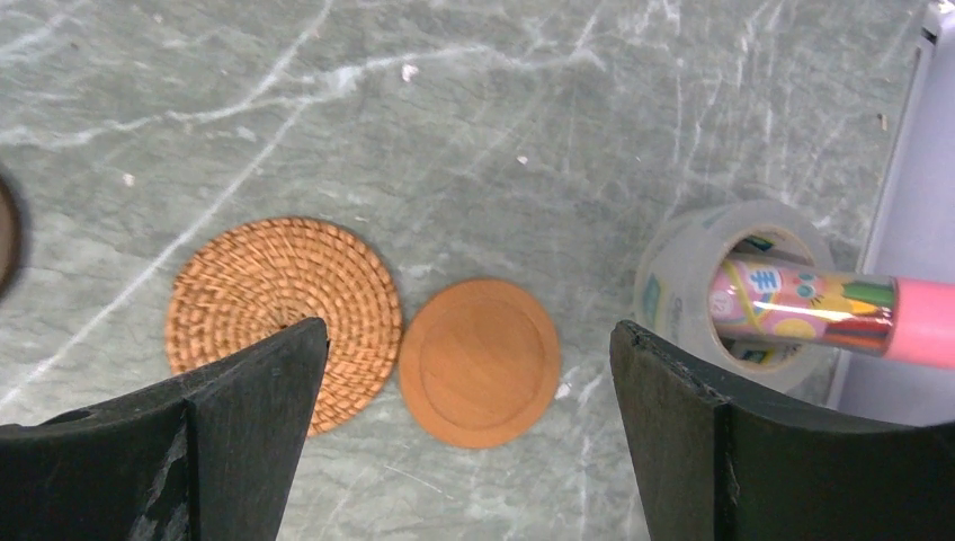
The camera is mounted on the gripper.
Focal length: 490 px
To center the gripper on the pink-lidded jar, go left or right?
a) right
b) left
a) right
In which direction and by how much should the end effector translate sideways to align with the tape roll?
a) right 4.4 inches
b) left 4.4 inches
a) right 4.4 inches
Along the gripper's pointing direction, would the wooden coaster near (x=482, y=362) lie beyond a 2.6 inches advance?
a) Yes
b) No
b) No
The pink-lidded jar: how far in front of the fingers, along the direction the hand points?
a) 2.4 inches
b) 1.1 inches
a) 2.4 inches
